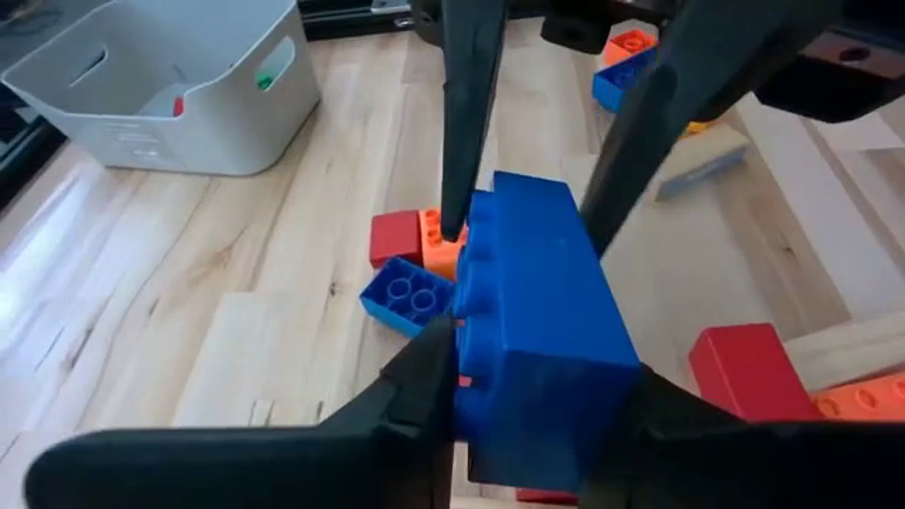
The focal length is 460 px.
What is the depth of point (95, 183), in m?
0.378
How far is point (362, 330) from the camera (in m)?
0.260
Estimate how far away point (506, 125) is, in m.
0.360
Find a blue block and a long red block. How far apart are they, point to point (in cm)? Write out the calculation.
Blue block: at (406, 296), depth ≈ 24.2 cm
Long red block: at (393, 226), depth ≈ 27.8 cm
Gap in the image plane ≈ 4.1 cm
Depth gap = 27.8 - 24.2 = 3.6 cm
Straight-line distance = sqrt(gap in the image plane^2 + depth gap^2) = sqrt(4.1^2 + 3.6^2) = 5.5 cm
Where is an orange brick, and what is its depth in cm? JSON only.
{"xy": [439, 266], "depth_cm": 25.9}
